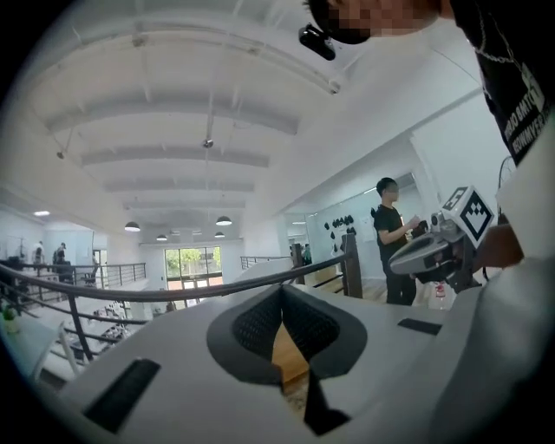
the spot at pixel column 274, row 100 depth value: 1.84 metres
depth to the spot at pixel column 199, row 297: 0.77 metres
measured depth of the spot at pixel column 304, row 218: 4.85 metres
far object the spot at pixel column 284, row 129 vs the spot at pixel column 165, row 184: The spot at pixel column 165, row 184
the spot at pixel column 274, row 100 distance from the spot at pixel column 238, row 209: 5.10 metres
